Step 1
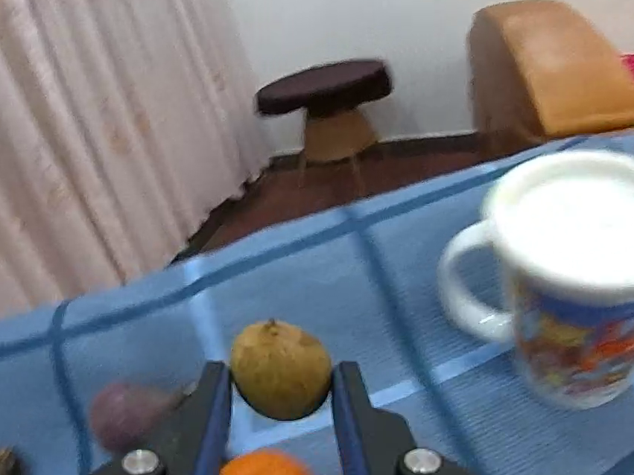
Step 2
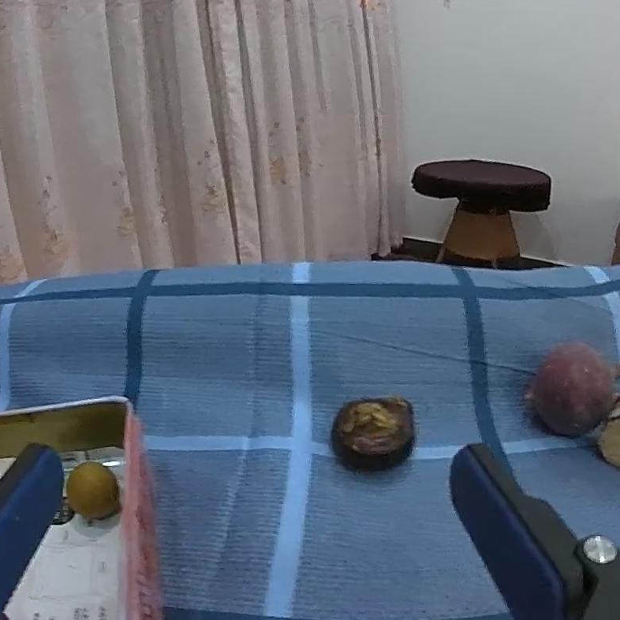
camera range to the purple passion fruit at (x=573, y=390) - 20.2 cm
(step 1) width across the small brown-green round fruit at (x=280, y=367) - 2.7 cm
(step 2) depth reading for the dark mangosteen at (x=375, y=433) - 22.1 cm
